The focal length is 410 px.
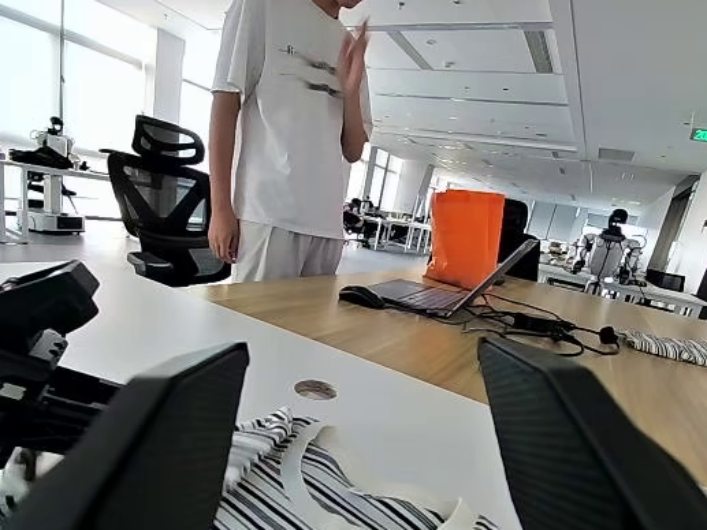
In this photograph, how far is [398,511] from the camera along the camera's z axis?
27.4 cm

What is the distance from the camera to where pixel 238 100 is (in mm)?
997

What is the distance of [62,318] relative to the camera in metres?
0.228

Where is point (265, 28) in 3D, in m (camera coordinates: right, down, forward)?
(-0.194, -0.531, 1.003)

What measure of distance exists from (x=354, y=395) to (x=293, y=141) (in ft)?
2.501

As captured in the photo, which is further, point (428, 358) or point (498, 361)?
point (428, 358)

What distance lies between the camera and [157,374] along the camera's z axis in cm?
7.3

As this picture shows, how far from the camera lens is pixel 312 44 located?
3.407ft

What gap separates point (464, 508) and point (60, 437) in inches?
10.03

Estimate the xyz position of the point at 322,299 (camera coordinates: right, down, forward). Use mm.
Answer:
(-64, 73, 855)

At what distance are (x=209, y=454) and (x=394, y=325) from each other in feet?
2.210

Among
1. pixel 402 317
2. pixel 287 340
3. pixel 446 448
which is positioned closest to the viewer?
pixel 446 448

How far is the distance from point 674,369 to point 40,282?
3.096 feet

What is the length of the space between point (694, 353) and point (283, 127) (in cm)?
104.6

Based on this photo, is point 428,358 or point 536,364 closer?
point 536,364

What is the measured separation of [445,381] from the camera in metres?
0.520

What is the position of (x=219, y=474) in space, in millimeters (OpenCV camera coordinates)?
(-28, 43, 85)

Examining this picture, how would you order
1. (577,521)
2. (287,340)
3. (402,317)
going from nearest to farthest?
(577,521) → (287,340) → (402,317)

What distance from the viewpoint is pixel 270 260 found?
41.84 inches

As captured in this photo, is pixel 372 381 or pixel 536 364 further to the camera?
pixel 372 381

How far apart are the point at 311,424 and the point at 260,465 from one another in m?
0.068

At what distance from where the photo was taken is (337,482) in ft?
0.966

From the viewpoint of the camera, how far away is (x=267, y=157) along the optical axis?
3.395ft
